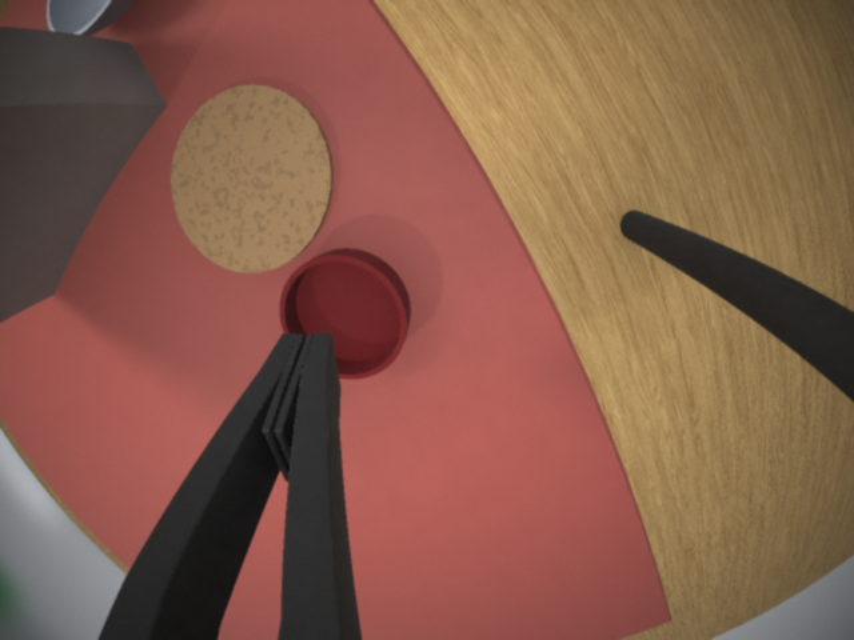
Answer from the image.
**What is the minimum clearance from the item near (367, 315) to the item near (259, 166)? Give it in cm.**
0.6 cm

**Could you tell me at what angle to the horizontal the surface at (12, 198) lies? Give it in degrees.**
90 degrees

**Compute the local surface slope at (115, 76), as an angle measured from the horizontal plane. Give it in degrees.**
90 degrees

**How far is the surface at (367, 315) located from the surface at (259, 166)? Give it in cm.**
8.3 cm

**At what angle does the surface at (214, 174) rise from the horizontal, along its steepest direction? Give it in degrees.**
0 degrees

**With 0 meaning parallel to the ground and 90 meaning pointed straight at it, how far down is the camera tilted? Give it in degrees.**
66 degrees

